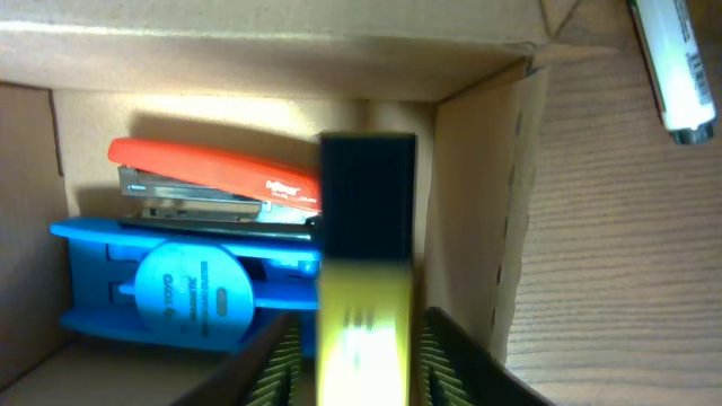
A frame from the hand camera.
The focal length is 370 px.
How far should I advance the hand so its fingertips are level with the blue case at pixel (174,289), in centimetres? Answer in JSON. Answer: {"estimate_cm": 5.6}
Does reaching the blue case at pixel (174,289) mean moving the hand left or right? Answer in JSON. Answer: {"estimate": "left"}
